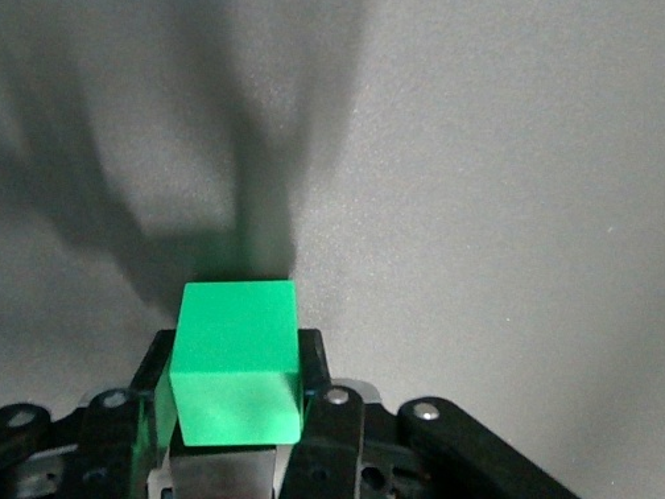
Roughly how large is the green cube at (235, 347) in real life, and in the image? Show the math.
Real span ~ 4.7 cm
Edge pixels: (235, 281), (235, 446)
Span in the image = 446 - 281 = 165 px
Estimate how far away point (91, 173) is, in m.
0.143
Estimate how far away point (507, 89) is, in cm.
14.2
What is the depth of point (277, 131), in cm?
14.2
